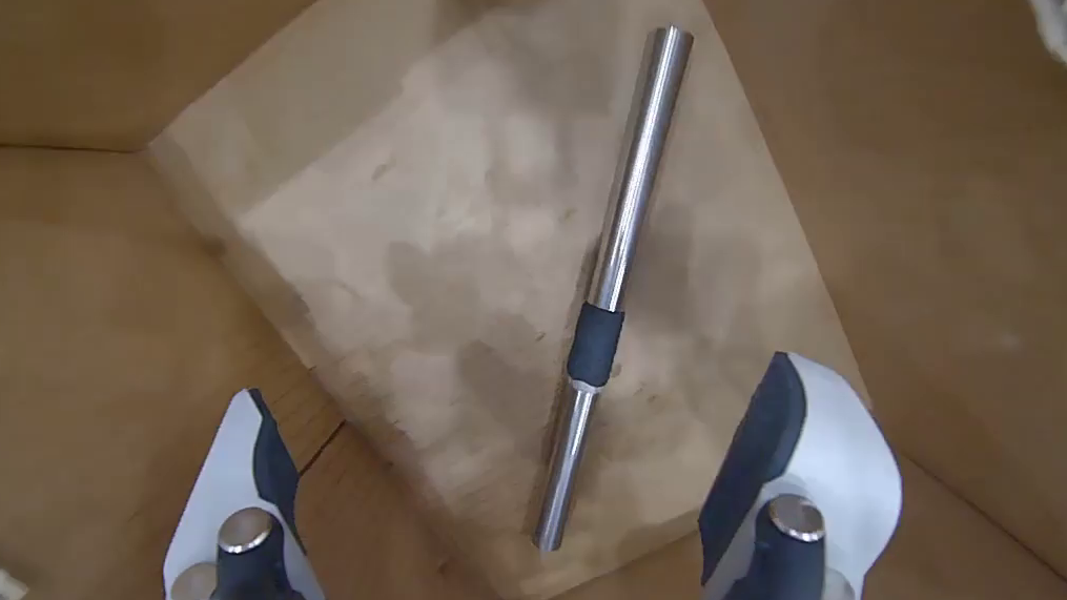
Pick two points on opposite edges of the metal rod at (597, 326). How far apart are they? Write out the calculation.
Physical size ≈ 23.7 cm
Edges: (542, 551), (671, 26)
Size in the image = √((671 − 542)² + (551 − 26)²) = 541 px
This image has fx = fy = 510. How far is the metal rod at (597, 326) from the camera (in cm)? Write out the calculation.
Distance from the camera = focal length × physical size / size in the image = 510 × 23.7 / 541 = 22.3 cm
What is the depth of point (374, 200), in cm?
21.3
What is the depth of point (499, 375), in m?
0.24
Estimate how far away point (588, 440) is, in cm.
24.7
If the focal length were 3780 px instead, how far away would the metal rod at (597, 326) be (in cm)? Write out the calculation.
Distance from the camera = focal length × physical size / size in the image = 3780 × 23.7 / 541 = 165.6 cm
